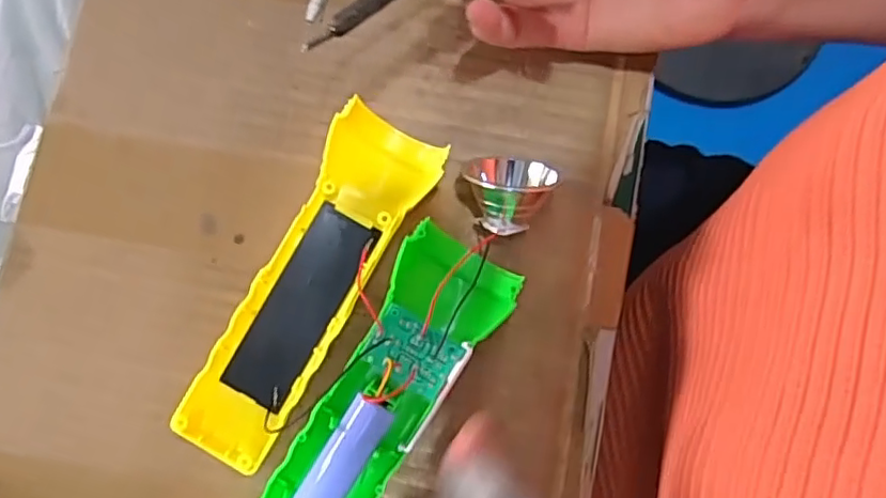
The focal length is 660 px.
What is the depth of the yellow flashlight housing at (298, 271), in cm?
29.1
